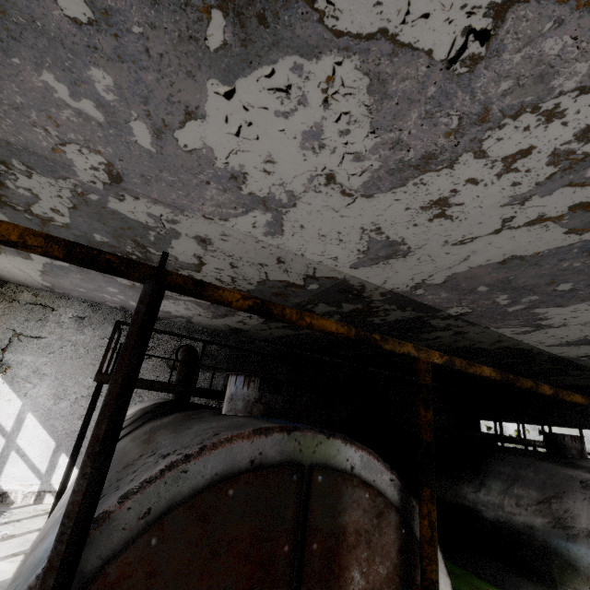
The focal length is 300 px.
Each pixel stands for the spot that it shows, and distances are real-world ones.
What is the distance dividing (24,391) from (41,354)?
129 cm

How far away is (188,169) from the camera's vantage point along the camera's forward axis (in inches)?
169

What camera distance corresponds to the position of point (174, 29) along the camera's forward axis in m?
2.68

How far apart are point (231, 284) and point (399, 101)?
243 inches

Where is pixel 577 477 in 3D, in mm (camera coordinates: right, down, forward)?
(5474, 3527, 5715)

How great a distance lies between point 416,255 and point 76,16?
554cm

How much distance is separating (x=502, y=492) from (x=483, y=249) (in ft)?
17.2

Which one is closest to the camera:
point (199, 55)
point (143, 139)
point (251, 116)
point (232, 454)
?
point (232, 454)

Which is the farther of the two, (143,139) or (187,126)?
(143,139)

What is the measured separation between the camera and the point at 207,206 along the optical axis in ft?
16.7

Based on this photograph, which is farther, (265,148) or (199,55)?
(265,148)

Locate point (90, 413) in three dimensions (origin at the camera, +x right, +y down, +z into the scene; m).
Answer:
(-3.52, 2.04, 5.08)

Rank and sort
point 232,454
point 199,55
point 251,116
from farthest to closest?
point 251,116
point 199,55
point 232,454

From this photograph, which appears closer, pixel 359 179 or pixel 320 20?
pixel 320 20

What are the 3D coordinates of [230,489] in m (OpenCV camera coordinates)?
(-0.44, 1.33, 2.02)

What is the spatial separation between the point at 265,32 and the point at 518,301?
741cm

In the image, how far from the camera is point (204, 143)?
3836mm

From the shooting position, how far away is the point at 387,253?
5727 millimetres

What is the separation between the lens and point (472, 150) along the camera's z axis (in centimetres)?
343

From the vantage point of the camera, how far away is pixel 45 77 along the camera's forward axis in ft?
10.8

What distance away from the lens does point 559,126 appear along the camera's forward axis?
3045 millimetres

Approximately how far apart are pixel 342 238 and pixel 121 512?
4758mm

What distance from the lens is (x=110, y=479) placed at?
2.28 metres
